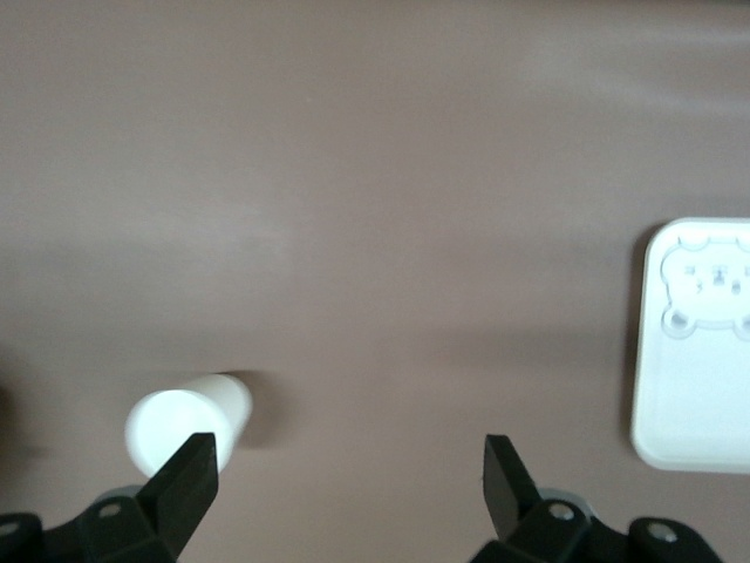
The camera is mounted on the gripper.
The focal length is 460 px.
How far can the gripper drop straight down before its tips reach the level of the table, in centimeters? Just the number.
25.6
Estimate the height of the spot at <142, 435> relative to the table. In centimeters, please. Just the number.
8.0
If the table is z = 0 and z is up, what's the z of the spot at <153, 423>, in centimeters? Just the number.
7.9
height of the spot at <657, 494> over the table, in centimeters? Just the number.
0.0
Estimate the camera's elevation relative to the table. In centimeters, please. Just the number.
41.3
